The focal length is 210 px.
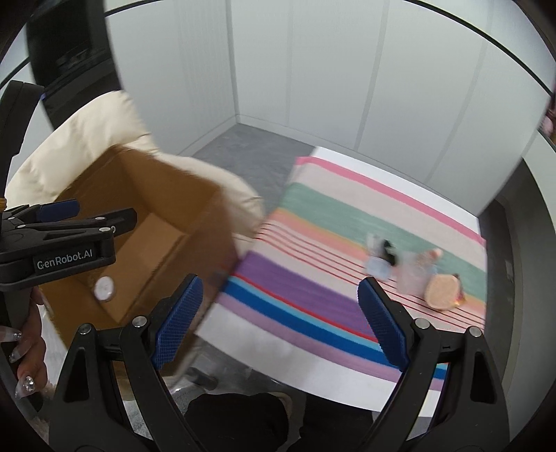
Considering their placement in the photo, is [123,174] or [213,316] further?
[123,174]

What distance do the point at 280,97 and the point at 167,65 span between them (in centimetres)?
70.6

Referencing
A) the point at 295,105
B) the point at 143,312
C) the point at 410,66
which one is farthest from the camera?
the point at 295,105

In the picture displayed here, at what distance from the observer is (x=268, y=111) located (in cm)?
130.7

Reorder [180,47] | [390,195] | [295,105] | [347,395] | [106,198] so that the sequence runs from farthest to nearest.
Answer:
[295,105] > [180,47] > [390,195] > [106,198] > [347,395]

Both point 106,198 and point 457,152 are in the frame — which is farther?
point 457,152

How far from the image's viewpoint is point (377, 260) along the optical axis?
0.36 metres

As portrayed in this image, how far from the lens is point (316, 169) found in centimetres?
51.8

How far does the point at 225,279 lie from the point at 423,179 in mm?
1197

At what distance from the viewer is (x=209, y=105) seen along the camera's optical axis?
1186 mm

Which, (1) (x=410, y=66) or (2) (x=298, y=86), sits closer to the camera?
(1) (x=410, y=66)

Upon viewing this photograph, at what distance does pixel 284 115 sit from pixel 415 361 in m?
1.42

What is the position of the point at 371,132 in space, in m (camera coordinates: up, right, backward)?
(0.476, 0.509, -1.036)

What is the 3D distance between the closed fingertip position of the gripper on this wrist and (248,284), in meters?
0.24

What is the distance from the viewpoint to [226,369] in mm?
632

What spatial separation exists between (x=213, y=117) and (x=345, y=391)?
1507 millimetres

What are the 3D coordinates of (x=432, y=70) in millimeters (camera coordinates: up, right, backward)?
(665, 684, -591)

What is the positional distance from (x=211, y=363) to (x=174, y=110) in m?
1.24

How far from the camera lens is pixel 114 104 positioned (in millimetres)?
375

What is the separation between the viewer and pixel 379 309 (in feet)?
0.28

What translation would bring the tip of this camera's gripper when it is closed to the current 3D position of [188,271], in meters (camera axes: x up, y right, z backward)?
(-0.023, -0.105, -0.097)

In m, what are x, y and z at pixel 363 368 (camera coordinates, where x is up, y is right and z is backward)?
(-0.238, 0.135, -0.262)

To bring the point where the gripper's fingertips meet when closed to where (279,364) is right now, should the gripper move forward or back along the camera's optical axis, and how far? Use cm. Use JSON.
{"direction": "forward", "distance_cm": 14.4}

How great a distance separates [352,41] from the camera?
2.333 ft

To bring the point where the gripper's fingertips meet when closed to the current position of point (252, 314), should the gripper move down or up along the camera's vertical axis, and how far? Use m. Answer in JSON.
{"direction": "down", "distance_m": 0.117}

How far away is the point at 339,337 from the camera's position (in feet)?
0.97

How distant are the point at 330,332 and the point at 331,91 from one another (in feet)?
3.67
